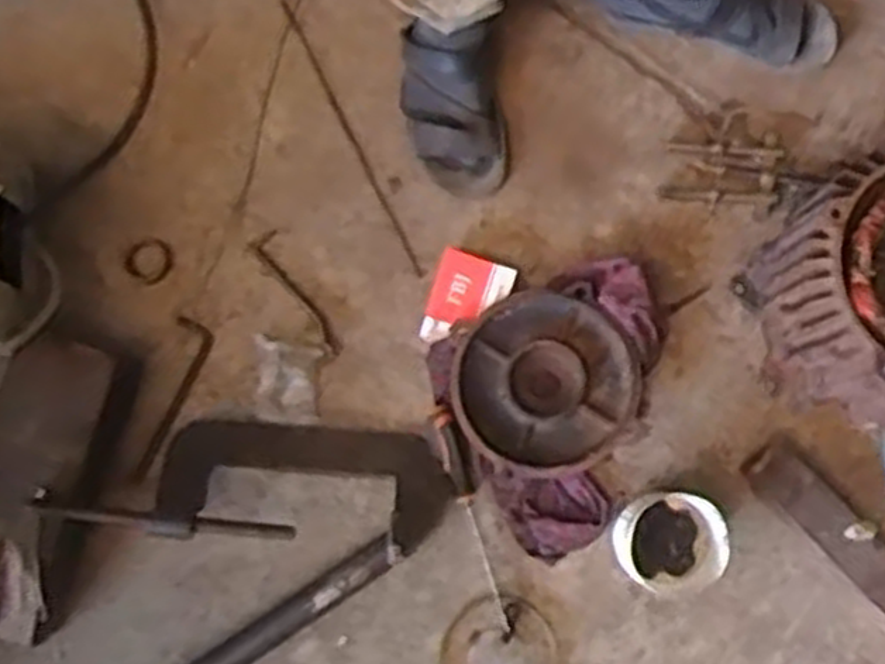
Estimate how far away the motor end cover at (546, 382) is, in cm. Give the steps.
Opposite edges: (449, 383), (645, 383)
Actual span ≈ 20.0 cm
Span in the image = 645 - 449 = 196 px
Focal length ≈ 1050 px
Depth = focal length · actual span / span in the image = 1050 · 20.0 / 196 = 107.1 cm
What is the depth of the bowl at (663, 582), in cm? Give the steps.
Opposite edges: (610, 544), (730, 544)
Actual span ≈ 11.7 cm
Span in the image = 730 - 610 = 120 px
Depth = focal length · actual span / span in the image = 1050 · 11.7 / 120 = 102.4 cm
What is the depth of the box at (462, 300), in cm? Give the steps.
Opposite edges: (462, 249), (429, 344)
Actual span ≈ 10.5 cm
Span in the image = √((462 - 429)² + (344 - 249)²) = 101 px
Depth = focal length · actual span / span in the image = 1050 · 10.5 / 101 = 109.2 cm
